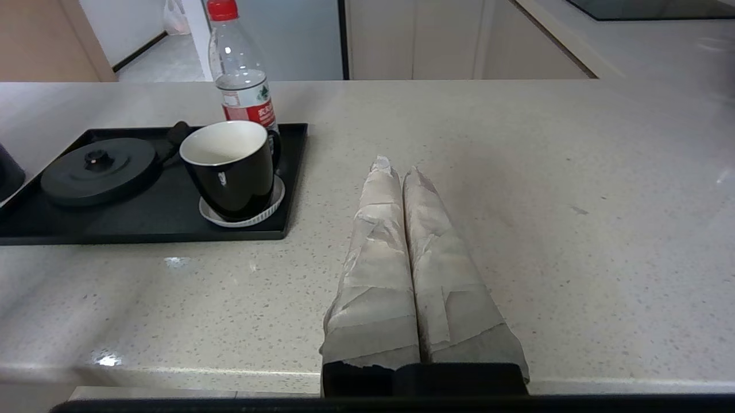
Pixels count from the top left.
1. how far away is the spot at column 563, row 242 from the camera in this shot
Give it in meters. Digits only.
0.411
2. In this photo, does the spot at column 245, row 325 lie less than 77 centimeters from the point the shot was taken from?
Yes
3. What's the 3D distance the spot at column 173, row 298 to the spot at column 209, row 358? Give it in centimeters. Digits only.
8.0
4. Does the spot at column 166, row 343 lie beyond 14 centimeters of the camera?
Yes
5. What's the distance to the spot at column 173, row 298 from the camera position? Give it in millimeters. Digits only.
361
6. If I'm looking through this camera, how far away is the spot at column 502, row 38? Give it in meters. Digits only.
1.618
